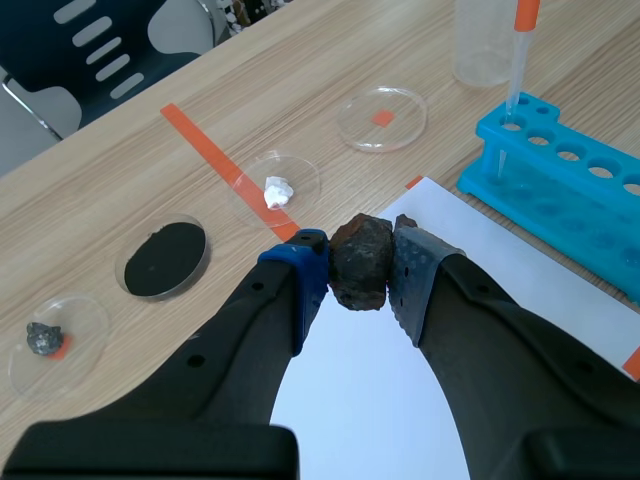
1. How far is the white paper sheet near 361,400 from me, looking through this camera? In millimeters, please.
about 267 millimeters
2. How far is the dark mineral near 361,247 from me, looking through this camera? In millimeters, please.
about 135 millimeters
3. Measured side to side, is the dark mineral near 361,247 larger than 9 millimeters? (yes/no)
yes
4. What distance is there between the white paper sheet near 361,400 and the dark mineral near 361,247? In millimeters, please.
about 168 millimeters
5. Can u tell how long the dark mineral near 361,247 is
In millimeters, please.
about 34 millimeters
